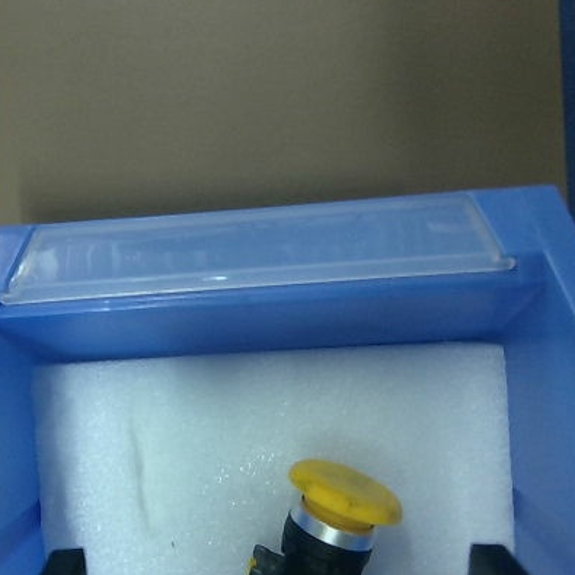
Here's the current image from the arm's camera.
### Report the distance the yellow button at (344, 498) lies ahead of the fingertips along the gripper's heading. No need to be exact.
2 inches

### I need to line up with the yellow button at (344, 498). How far sideways? No need to be exact.
1 inch right

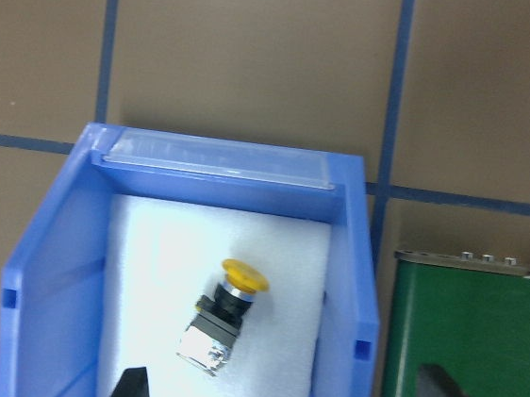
### Report the distance the yellow button at (243, 276) lies ahead of the fingertips along the gripper's heading. No need to be exact.
6 inches

